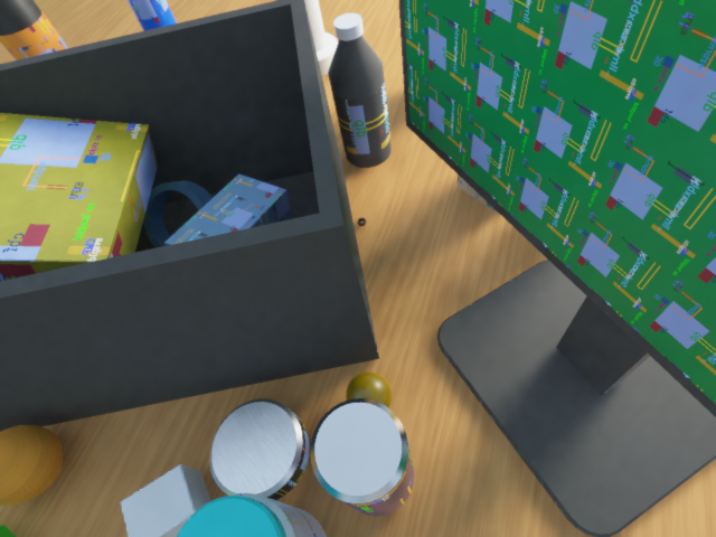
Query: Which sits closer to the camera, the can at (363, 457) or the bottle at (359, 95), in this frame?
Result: The can.
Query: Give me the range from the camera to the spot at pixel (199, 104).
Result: 497 millimetres.
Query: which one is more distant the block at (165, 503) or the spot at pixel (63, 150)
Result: The spot at pixel (63, 150).
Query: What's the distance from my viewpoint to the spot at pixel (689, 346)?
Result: 254 millimetres.
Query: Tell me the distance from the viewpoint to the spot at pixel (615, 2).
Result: 193 millimetres.
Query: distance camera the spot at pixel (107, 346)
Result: 342 millimetres.
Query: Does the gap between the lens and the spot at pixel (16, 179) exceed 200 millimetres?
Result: Yes.
